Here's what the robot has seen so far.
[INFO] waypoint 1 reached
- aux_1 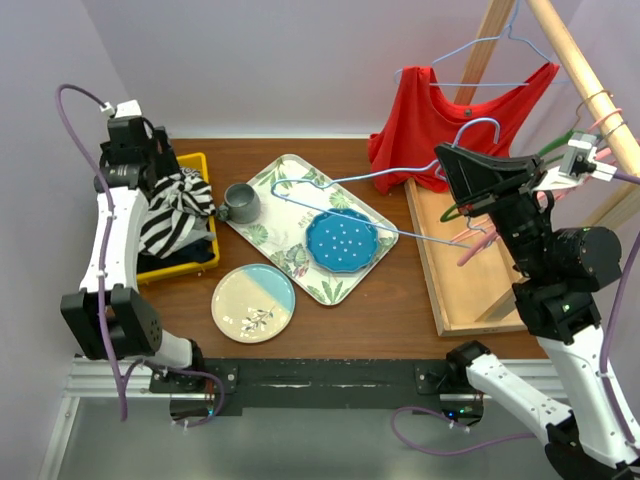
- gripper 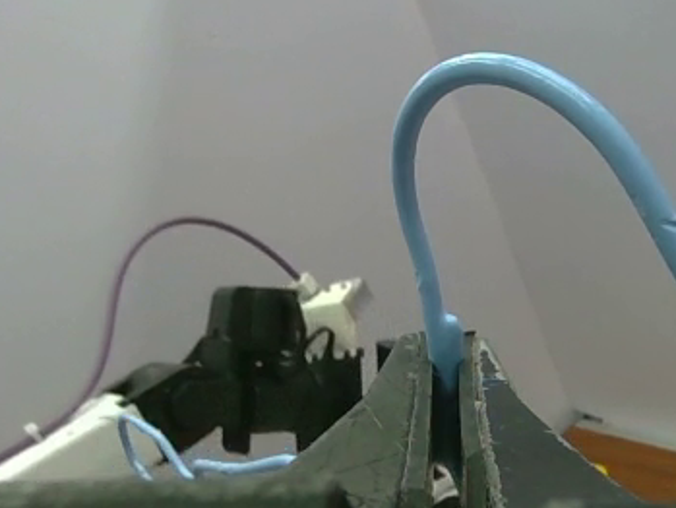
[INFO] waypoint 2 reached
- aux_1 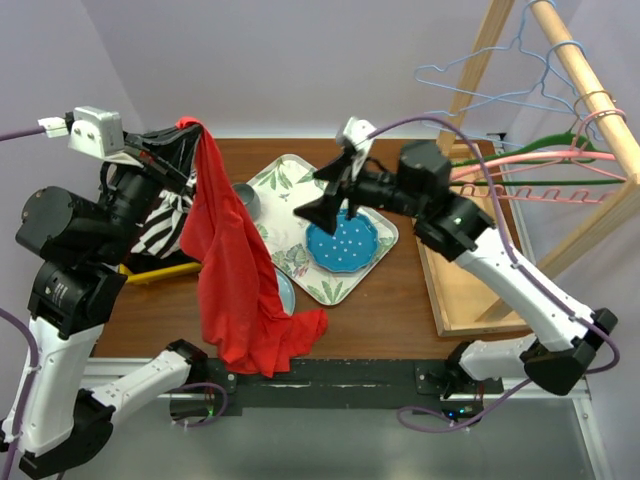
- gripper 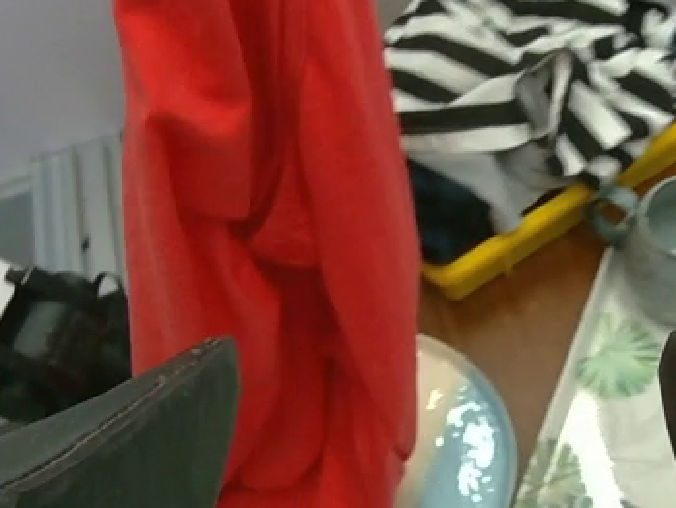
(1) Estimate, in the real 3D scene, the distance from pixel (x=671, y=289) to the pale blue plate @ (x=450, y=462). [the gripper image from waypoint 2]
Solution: The 3D distance between pixel (x=671, y=289) and the pale blue plate @ (x=450, y=462) comes to 195 mm.
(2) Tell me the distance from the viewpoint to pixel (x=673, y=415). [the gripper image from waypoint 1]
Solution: Pixel (x=673, y=415) has a depth from the camera of 968 mm.
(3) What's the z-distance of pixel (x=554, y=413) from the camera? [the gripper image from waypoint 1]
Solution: Pixel (x=554, y=413) is at a depth of 1147 mm.
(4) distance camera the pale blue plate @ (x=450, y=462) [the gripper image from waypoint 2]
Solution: The camera is separated from the pale blue plate @ (x=450, y=462) by 526 mm.
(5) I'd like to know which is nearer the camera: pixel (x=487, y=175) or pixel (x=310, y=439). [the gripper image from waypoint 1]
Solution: When pixel (x=487, y=175) and pixel (x=310, y=439) are compared by distance to the camera, the closer is pixel (x=310, y=439).
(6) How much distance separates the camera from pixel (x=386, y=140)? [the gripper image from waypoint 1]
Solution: The range from the camera to pixel (x=386, y=140) is 999 mm.
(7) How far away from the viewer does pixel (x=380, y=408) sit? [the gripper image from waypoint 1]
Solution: Looking through the camera, pixel (x=380, y=408) is about 103 mm away.
